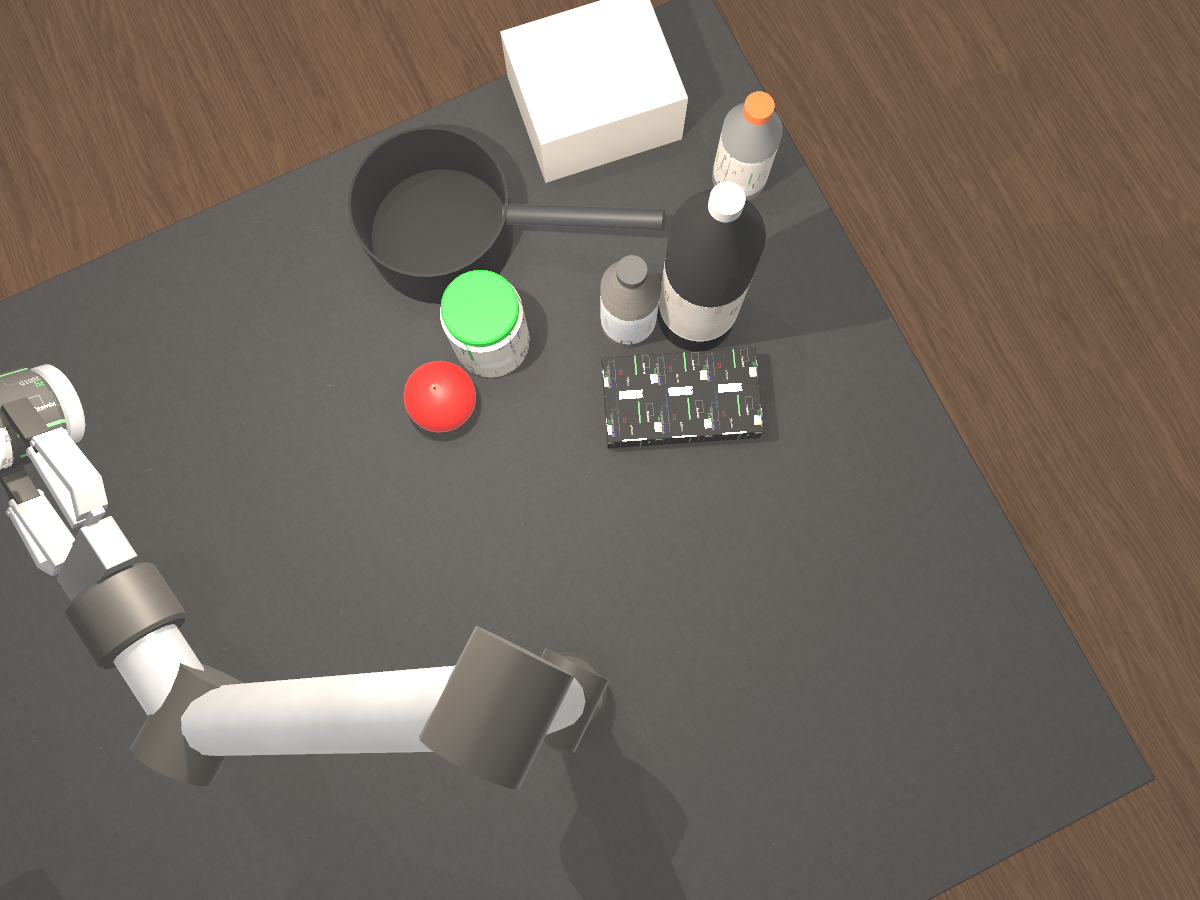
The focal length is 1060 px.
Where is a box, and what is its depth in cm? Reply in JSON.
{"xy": [682, 397], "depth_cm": 114.5}
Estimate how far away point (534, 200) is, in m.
1.225
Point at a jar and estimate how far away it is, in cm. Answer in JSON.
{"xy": [46, 402], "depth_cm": 80.5}
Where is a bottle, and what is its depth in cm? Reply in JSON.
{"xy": [709, 266], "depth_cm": 95.1}
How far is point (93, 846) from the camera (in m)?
1.094
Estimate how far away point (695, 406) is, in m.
1.143
